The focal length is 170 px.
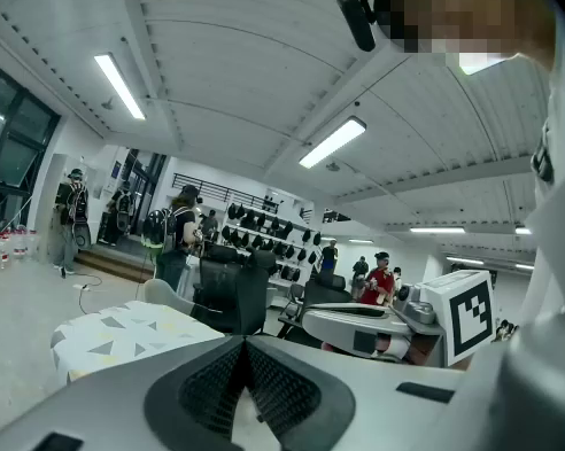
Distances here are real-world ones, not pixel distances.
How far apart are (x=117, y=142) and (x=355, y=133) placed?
4.531 meters

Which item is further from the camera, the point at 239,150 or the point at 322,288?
the point at 239,150

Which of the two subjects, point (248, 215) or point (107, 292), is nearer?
point (107, 292)

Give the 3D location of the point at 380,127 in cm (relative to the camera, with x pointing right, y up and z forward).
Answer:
(122.4, 120.6, 196.0)

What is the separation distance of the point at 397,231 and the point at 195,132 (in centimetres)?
554.5

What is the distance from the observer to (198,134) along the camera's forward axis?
2.808 metres

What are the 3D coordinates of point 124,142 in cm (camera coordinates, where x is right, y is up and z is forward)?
(-333.9, 200.4, 274.7)

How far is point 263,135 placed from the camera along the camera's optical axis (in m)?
2.674

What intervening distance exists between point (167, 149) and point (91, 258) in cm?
274.7

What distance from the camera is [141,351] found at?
14.56 inches

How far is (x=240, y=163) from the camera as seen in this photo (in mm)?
3718

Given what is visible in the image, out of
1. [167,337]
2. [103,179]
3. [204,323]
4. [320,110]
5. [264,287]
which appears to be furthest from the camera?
[103,179]

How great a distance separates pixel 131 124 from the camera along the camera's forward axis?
94.54 inches

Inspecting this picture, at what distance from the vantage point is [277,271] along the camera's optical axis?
3318 millimetres

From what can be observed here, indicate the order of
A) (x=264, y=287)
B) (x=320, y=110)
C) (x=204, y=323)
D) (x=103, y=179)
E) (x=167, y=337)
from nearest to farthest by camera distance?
(x=167, y=337) < (x=204, y=323) < (x=264, y=287) < (x=320, y=110) < (x=103, y=179)

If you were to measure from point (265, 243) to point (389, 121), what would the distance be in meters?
2.642

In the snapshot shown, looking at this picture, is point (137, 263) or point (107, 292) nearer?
point (107, 292)

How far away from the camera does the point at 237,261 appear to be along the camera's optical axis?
2.011m

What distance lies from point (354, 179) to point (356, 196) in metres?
0.564

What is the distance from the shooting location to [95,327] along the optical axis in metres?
0.342

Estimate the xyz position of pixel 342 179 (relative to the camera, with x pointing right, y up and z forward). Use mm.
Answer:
(1228, 938, 3529)

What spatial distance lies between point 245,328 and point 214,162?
3.458 meters

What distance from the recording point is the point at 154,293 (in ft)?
2.902
